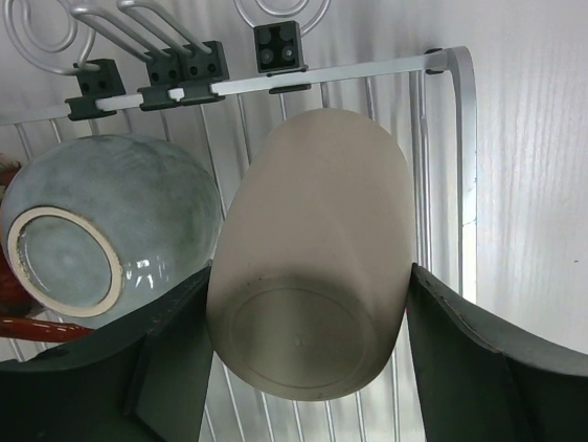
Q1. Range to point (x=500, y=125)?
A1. Measured from the camera, point (x=500, y=125) is 25.5 cm away.

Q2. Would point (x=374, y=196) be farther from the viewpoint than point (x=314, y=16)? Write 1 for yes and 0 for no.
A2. 0

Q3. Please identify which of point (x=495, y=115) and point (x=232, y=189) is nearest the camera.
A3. Between point (x=495, y=115) and point (x=232, y=189), the one that comes first in depth is point (x=495, y=115).

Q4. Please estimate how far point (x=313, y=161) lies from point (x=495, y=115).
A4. In the real scene, point (x=313, y=161) and point (x=495, y=115) are separated by 17.6 cm, point to point.

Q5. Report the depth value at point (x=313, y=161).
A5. Point (x=313, y=161) has a depth from the camera of 13.5 cm.

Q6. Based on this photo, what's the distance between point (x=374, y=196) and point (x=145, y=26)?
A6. The segment joining point (x=374, y=196) and point (x=145, y=26) has a length of 12.1 cm.

